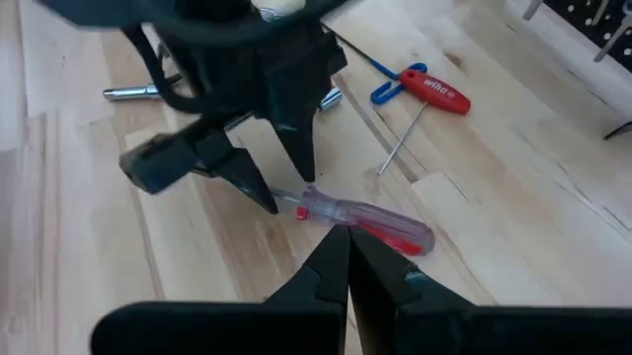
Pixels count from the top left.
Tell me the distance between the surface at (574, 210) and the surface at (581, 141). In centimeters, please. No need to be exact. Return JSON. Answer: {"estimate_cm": 8}
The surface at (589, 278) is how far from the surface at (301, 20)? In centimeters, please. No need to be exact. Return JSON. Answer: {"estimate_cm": 28}
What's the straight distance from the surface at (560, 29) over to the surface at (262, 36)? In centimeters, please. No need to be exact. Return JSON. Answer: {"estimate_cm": 40}
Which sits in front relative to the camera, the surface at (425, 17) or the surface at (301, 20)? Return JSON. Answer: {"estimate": "surface at (301, 20)"}
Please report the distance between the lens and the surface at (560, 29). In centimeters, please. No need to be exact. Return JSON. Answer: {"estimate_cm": 38}
